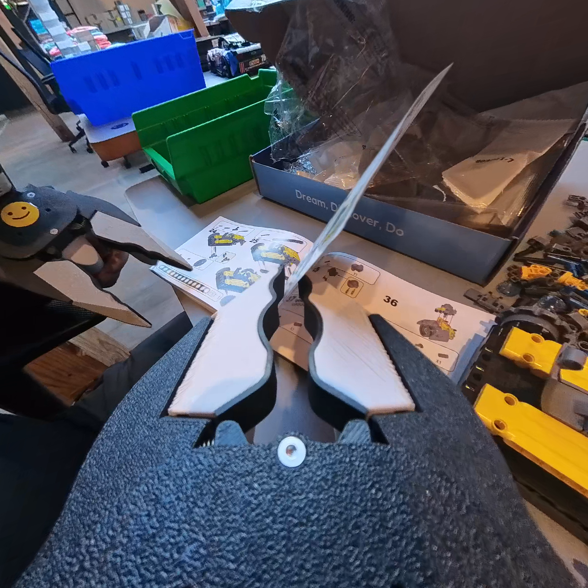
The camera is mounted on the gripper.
1. Distance from camera to the surface at x=234, y=328: does it exceed 0.06 meters? Write 1 for yes and 0 for no.
1
2. Range to the green bin near x=203, y=149? Answer in a sentence.
In camera coordinates, the green bin near x=203, y=149 has a depth of 0.356 meters.
3. Checking: how far is the yellow-black partly built model near x=525, y=397 from the surface at x=294, y=343? Answer in a sentence.
A straight line from the yellow-black partly built model near x=525, y=397 to the surface at x=294, y=343 would be 0.152 meters long.
4. How do the yellow-black partly built model near x=525, y=397 and the dark blue cardboard box near x=382, y=229 compare, which is closer to the camera? Answer in a sentence.
From the camera's viewpoint, the closer of the yellow-black partly built model near x=525, y=397 and the dark blue cardboard box near x=382, y=229 is the yellow-black partly built model.
